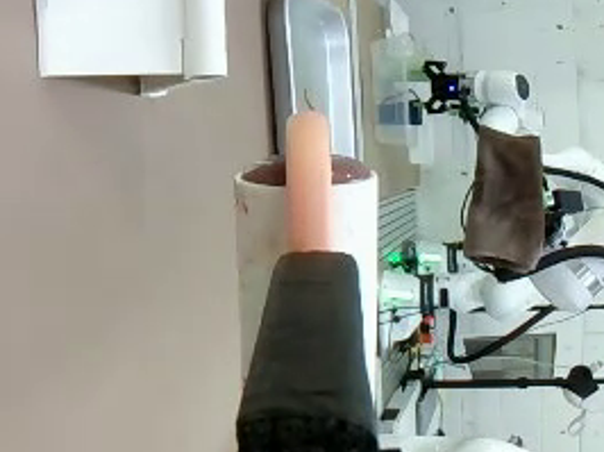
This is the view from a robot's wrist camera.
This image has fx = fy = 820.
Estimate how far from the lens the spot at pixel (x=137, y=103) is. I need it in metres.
0.567 metres

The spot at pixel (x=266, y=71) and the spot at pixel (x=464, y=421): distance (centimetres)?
328.4 centimetres

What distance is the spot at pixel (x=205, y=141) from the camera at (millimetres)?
688 millimetres

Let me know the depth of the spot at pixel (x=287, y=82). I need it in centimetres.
84.7 centimetres

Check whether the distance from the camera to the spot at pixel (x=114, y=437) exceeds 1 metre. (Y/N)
N

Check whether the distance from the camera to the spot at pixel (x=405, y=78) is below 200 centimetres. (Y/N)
N

